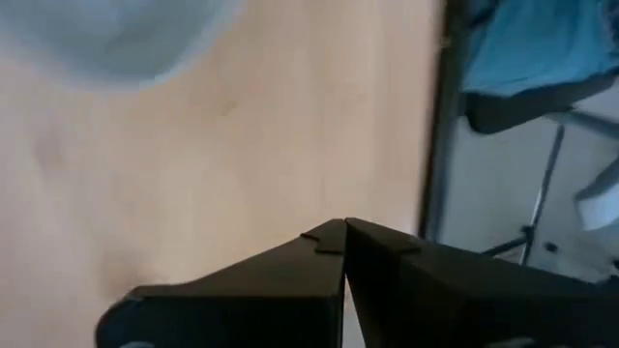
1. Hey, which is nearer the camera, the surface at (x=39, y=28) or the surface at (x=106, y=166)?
surface at (x=39, y=28)
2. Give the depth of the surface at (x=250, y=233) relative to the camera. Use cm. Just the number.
19.2
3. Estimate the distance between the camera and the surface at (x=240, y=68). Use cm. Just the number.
15.7
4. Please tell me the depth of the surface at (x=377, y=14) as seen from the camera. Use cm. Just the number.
17.7
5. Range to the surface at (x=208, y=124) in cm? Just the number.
16.1
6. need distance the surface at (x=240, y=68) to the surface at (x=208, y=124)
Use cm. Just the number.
3.3
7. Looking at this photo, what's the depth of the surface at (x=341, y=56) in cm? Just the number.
17.7
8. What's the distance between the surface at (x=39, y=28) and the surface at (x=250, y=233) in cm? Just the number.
13.6
